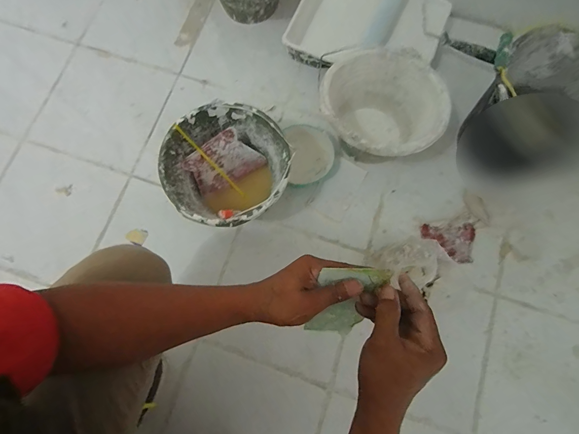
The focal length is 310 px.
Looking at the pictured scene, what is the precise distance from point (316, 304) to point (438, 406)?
1.679 ft

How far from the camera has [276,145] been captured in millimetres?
652

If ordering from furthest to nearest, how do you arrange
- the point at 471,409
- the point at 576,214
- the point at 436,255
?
1. the point at 576,214
2. the point at 471,409
3. the point at 436,255

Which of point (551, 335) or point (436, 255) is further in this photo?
point (551, 335)

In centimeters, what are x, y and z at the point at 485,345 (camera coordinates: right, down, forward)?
(43.1, 28.4, 68.8)

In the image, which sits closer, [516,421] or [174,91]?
[516,421]

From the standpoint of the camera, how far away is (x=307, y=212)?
76.6cm

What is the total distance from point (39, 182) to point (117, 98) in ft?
0.964

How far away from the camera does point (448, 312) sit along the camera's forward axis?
2.319 ft

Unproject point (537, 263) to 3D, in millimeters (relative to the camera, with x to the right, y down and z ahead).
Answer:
(585, 110, 736)

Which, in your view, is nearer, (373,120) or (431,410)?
(431,410)

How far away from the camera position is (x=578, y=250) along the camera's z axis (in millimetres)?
740

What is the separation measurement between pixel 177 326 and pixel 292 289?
5.49 inches

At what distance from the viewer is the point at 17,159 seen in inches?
31.72

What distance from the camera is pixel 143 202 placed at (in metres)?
0.777

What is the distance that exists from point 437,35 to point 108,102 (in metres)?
0.883

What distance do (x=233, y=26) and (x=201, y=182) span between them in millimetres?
502

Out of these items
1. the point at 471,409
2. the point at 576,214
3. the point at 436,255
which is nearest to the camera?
the point at 436,255

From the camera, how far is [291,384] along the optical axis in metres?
0.669

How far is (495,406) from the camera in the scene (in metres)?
0.672

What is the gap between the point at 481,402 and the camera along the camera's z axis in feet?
2.219

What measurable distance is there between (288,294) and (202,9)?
0.919m

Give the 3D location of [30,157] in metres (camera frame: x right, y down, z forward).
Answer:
(-0.671, -0.155, 0.810)
